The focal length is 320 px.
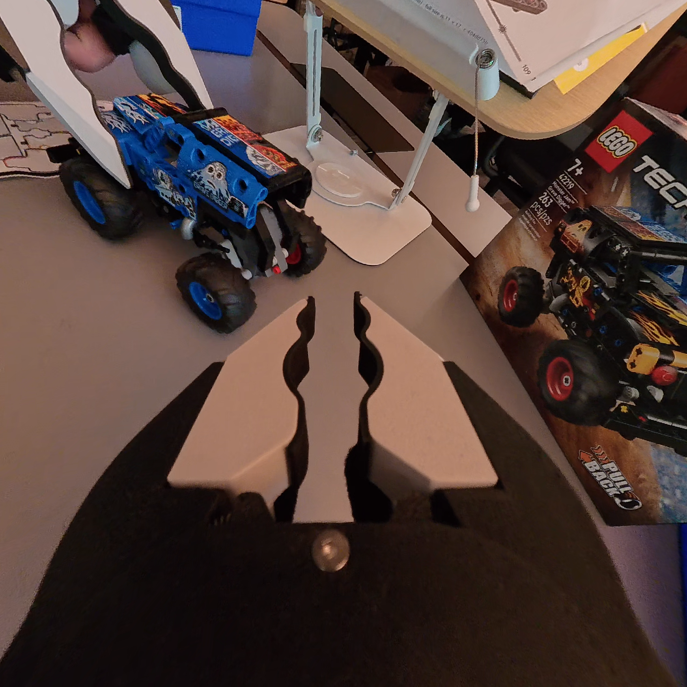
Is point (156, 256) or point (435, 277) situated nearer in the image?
point (156, 256)

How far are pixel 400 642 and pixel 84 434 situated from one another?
0.679 ft

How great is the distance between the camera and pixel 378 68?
6.778ft

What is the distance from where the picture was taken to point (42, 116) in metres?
0.28

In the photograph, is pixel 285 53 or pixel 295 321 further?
pixel 285 53

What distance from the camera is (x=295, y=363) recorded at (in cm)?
10.0

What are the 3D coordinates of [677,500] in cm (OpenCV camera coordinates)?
(22.5, 10.5, 22.6)

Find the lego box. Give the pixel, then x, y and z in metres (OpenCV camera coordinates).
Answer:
(611, 299), at (0.201, -0.034, 0.243)

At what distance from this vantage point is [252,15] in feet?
1.45

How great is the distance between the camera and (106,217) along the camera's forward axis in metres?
0.22

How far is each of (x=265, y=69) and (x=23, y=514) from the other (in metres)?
0.62

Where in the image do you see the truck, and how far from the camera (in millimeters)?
(210, 181), 176 millimeters

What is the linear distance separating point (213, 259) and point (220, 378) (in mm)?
148

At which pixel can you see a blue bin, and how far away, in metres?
(218, 0), 0.406 metres

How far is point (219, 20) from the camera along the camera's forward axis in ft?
1.40

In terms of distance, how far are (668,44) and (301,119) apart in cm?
106.6

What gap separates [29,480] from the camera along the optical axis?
162 millimetres

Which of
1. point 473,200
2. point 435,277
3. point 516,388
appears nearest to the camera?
point 473,200

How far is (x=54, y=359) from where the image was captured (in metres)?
0.19

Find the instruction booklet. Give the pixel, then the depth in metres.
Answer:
(529, 0), 0.154 metres

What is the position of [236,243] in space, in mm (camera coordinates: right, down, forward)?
(-74, -70, 214)
